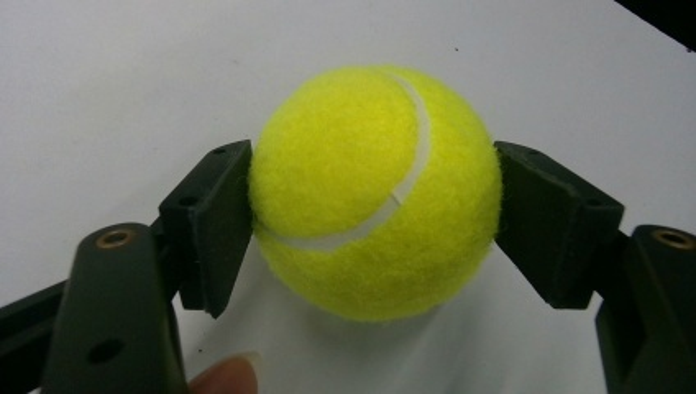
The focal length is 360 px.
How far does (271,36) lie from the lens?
0.518ft

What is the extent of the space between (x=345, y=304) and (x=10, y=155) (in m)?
0.126

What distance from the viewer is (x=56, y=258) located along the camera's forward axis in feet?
0.355

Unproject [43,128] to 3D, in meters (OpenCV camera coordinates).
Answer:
(-0.106, -0.024, 0.123)

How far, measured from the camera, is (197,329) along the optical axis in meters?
0.107

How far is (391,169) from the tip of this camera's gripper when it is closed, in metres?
0.046

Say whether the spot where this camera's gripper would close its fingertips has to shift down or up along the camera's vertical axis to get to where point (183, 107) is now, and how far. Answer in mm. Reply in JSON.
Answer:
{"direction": "up", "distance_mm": 30}

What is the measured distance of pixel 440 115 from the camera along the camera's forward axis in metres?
0.067

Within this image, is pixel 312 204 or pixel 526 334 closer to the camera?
pixel 312 204

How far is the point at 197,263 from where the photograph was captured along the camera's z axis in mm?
72

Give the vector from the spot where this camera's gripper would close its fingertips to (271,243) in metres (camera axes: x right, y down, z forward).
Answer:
(-0.021, 0.014, -0.032)

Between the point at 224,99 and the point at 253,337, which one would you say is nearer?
the point at 253,337

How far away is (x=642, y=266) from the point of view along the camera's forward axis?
0.062 metres

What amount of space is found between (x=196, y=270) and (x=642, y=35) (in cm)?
26.9

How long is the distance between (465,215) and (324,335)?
0.068 metres

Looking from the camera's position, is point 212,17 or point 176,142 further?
point 212,17

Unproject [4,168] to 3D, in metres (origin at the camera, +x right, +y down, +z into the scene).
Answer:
(-0.112, -0.009, 0.116)

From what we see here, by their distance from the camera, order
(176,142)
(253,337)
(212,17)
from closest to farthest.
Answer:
(253,337) < (176,142) < (212,17)

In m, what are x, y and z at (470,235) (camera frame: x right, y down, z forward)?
(0.024, 0.007, 0.069)

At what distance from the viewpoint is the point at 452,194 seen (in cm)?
6.4

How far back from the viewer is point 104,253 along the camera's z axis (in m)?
0.066

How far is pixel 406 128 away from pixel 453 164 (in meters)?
0.011

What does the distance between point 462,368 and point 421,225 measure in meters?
0.079

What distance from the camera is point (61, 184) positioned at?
4.61 inches

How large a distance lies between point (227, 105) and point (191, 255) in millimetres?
85

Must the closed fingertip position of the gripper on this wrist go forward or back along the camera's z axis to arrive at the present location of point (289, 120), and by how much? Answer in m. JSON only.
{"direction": "back", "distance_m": 0.038}

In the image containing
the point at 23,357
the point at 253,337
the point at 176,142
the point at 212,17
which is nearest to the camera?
the point at 23,357
